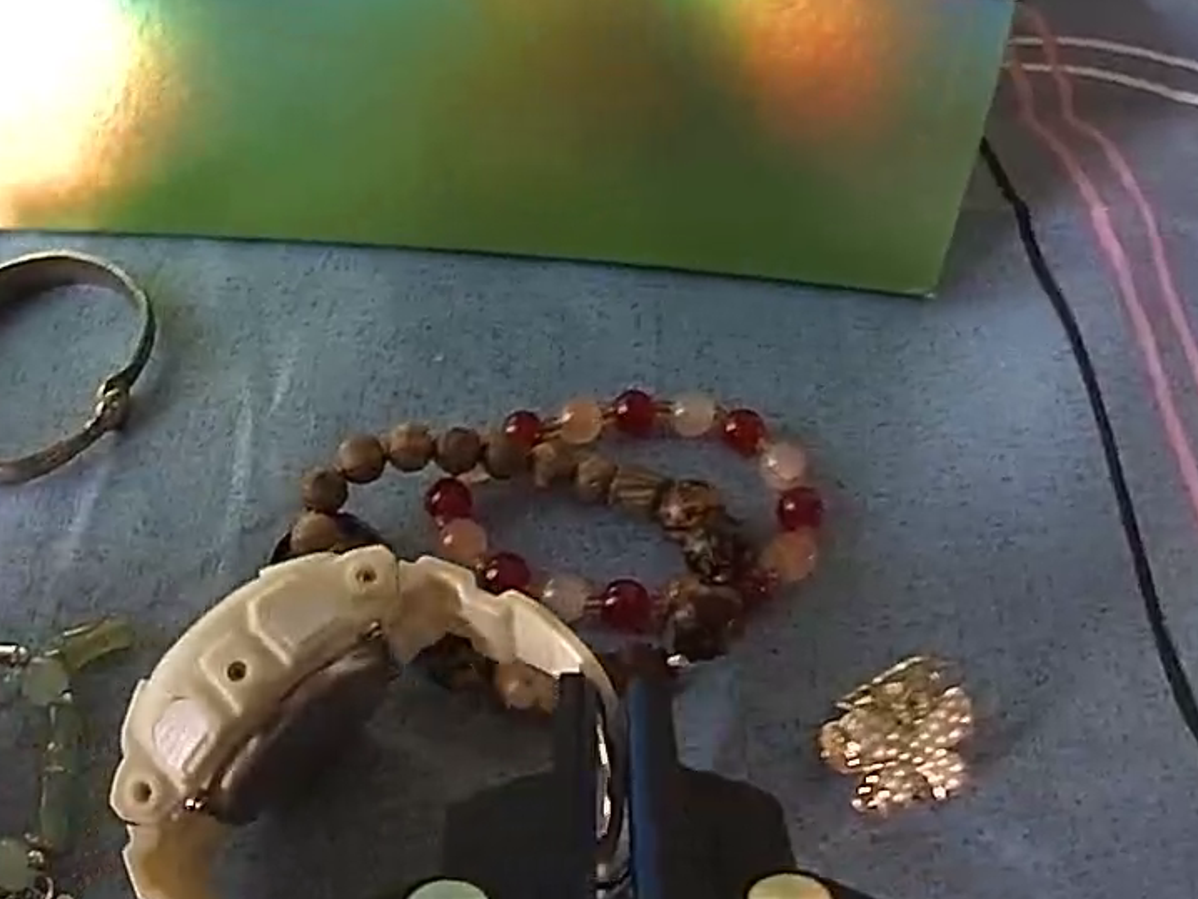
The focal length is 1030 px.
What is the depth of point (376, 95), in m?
0.186
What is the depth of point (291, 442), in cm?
18.4
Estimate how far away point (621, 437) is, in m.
0.187
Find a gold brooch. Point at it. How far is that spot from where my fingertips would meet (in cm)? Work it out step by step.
Where the fingertips would meet: at (624, 724), depth ≈ 12.9 cm
Gold brooch: at (898, 731), depth ≈ 13.8 cm
Forward = object depth - fingertip depth = 13.8 - 12.9 = 0.9 cm
Right of the fingertips ≈ 3.9 cm
Down from the fingertips ≈ 0.5 cm
Total distance = √(forward² + right² + down²) = √(0.9² + 3.9² + 0.5²) = 4.0 cm
